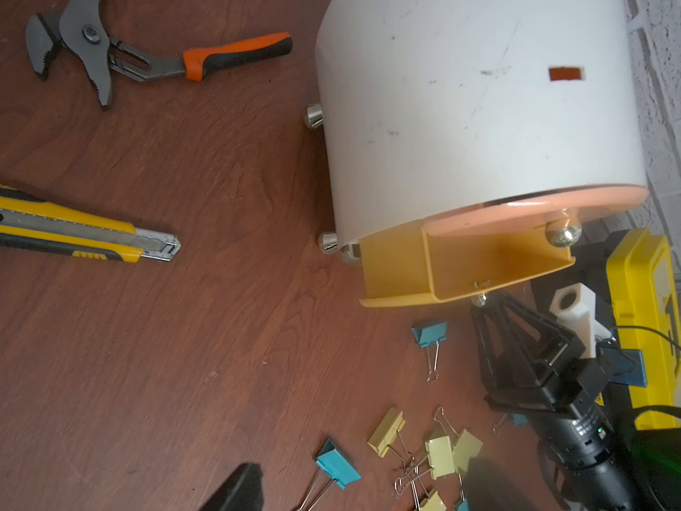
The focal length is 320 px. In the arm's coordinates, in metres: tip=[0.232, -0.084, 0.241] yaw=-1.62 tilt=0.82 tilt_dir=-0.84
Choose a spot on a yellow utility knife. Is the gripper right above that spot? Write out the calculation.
Yellow utility knife: pixel (36, 225)
Spot straight below the gripper: (207, 367)
Offset right in the picture ≈ -0.109 m
Offset up in the picture ≈ 0.099 m
Picture right, in the arm's axes = (cos(yaw), sin(yaw)) = (cos(-1.62), sin(-1.62)) = (-0.049, -0.999)
Picture up, in the arm's axes = (-sin(yaw), cos(yaw)) = (0.999, -0.049)
Move = offset right · picture right + offset up · picture up = -0.109 · (-0.049, -0.999) + 0.099 · (0.999, -0.049) = (0.104, 0.104) m
Goal = tip + move = (0.232, -0.084) + (0.104, 0.104) = (0.336, 0.020) m
Length of the move = √(0.104² + 0.104²) = 0.147 m
Lined up (within 0.02 m)? 0.147 ≥ 0.02, so no
